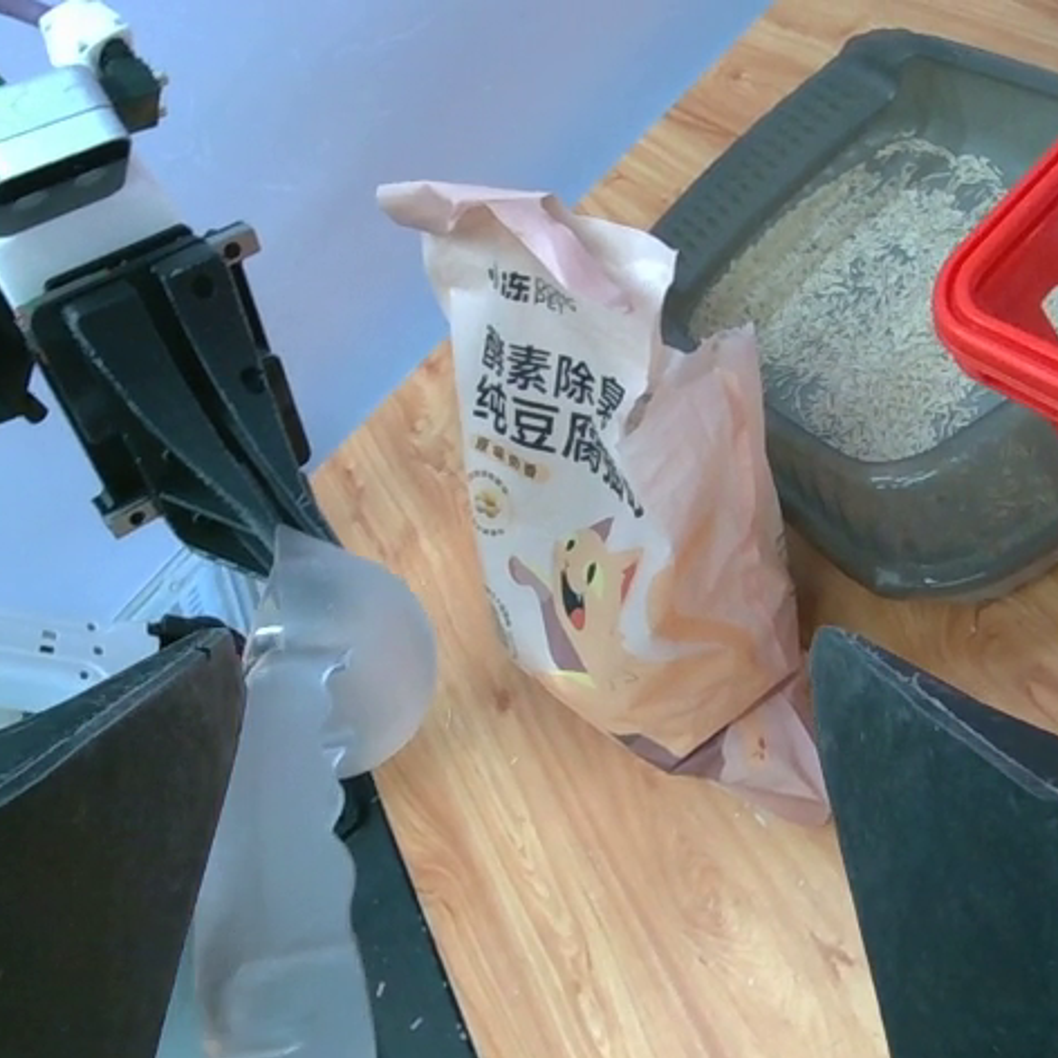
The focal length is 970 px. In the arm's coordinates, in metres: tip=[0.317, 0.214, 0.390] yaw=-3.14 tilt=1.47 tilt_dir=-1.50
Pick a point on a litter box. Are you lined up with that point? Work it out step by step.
Litter box: pixel (949, 503)
Spot straight below the gripper: (991, 970)
Offset right in the image ≈ 0.045 m (measured parallel to the ground, though from here the point appears left of the landing spot)
Offset up in the image ≈ 0.165 m
Image right, in the arm's axes = (cos(yaw), sin(yaw)) = (cos(-3.14), sin(-3.14)) = (-1.000, -0.002)
Image up, in the arm's axes = (-sin(yaw), cos(yaw)) = (0.002, -1.000)
Move = offset right * image right + offset up * image up = 0.045 * (-1.000, -0.002) + 0.165 * (0.002, -1.000) = (-0.045, -0.165) m
Goal = tip + move = (0.317, 0.214) + (-0.045, -0.165) = (0.272, 0.049) m
Distance to move = sqrt((-0.045)^2 + (-0.165)^2) = 0.171 m
Lined up (within 0.02 m)? 0.171 >= 0.02, so no
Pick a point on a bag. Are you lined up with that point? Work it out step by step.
Bag: pixel (610, 509)
Spot straight below the gripper: (991, 970)
Offset right in the image ≈ -0.098 m
Offset up in the image ≈ 0.195 m
Image right, in the arm's axes = (cos(yaw), sin(yaw)) = (cos(-3.14), sin(-3.14)) = (-1.000, -0.002)
Image up, in the arm's axes = (-sin(yaw), cos(yaw)) = (0.002, -1.000)
Move = offset right * image right + offset up * image up = -0.098 * (-1.000, -0.002) + 0.195 * (0.002, -1.000) = (0.098, -0.195) m
Goal = tip + move = (0.317, 0.214) + (0.098, -0.195) = (0.415, 0.019) m
Distance to move = sqrt(0.098^2 + (-0.195)^2) = 0.218 m
Lined up (within 0.02 m)? 0.218 >= 0.02, so no
